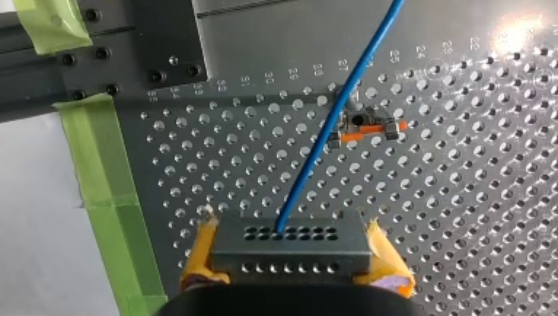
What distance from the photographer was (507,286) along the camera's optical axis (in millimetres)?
383

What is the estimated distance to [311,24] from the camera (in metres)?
0.346

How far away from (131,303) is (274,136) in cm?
21.8

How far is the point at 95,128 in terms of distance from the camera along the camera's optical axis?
15.08 inches

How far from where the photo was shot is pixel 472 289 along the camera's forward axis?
1.270ft

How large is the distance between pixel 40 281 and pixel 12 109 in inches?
6.58

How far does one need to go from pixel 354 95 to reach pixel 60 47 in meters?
0.244

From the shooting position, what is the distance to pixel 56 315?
43.6 cm

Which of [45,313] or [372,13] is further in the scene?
[45,313]

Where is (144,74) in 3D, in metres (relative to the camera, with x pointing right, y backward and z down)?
(-0.110, -0.366, -0.068)

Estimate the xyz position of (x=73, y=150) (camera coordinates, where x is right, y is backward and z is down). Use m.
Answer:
(-0.180, -0.390, -0.006)

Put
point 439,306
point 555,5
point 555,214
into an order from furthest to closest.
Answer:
point 439,306 > point 555,214 > point 555,5

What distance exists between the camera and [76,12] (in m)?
0.359

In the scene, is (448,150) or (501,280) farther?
(501,280)

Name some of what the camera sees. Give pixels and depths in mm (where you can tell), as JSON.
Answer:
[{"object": "blue cable", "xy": [321, 143]}, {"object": "grey connector", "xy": [287, 254]}, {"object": "orange-tipped clip", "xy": [367, 128], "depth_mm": 202}]

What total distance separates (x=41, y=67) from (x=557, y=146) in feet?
1.407

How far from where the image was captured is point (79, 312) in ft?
1.416

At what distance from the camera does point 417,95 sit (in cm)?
35.1
